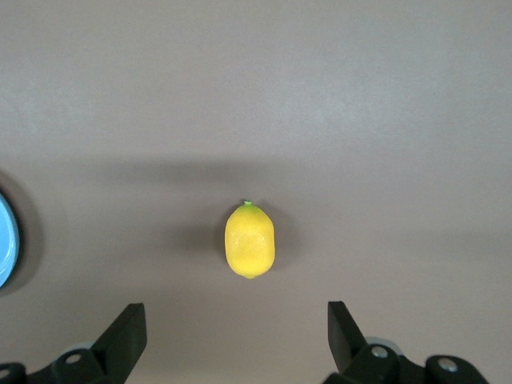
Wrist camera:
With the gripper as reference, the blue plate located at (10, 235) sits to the left.
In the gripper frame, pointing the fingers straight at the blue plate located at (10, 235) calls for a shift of 31 cm left and 2 cm down.
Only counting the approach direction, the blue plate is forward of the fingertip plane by 24 cm.
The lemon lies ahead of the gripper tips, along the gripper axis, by 18 cm.
